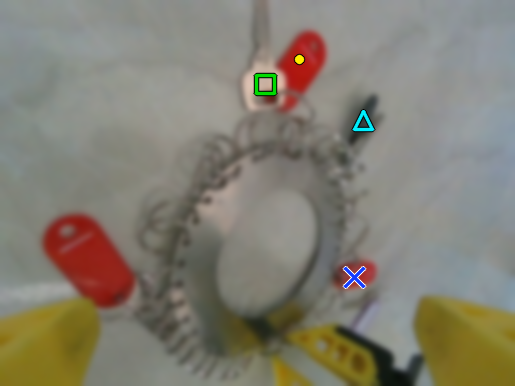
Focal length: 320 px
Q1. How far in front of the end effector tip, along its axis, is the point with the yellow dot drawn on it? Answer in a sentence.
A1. Along the gripper's pointing direction, the point with the yellow dot drawn on it lies ahead of the fingertips by 115 millimeters.

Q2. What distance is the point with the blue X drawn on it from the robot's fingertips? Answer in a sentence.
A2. The distance from the fingertips to the point with the blue X drawn on it is 196 millimeters.

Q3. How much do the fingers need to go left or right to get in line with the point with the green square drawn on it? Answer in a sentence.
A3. The TCP must translate sideways to align with the point with the green square drawn on it, by 6 millimeters to the right.

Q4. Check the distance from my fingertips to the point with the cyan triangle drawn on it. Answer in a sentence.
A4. The Euclidean distance from the gripper fingertips to the point with the cyan triangle drawn on it is 165 millimeters.

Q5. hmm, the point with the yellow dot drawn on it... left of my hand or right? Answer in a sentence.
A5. Relative to the gripper, the point with the yellow dot drawn on it is on the right.

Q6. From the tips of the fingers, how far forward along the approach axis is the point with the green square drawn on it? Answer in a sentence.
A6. Only counting the approach direction, the point with the green square drawn on it is forward of the fingertip plane by 104 millimeters.

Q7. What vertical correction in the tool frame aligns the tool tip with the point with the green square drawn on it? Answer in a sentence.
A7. The TCP, moving up or down in the tool frame to center on the point with the green square drawn on it, needs to go 51 millimeters up.

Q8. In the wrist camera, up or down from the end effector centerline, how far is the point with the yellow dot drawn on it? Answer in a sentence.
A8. The up/down move of the end effector in its own frame that lines it up with the point with the yellow dot drawn on it is 63 millimeters up.

